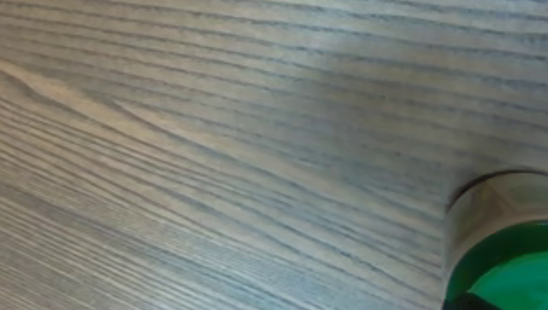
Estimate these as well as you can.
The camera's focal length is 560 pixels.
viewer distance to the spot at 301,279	11.5in.
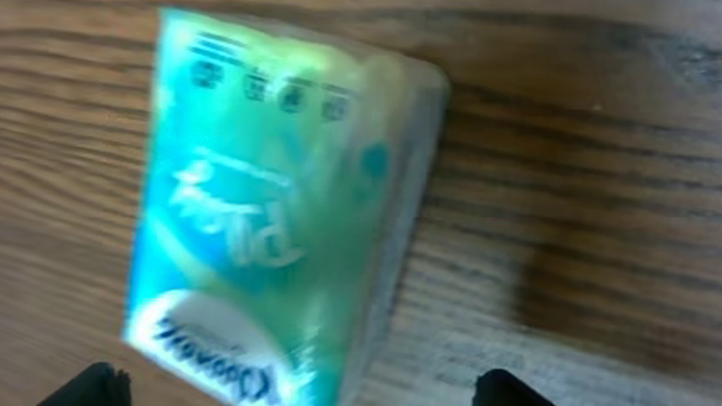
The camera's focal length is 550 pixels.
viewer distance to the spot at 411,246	4.7in.
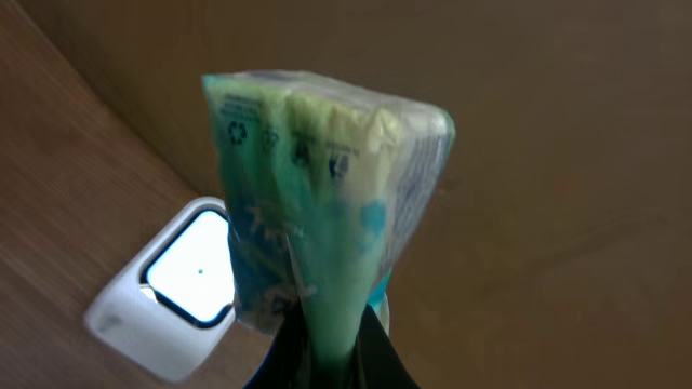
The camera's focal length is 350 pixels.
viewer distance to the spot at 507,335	12.5in.
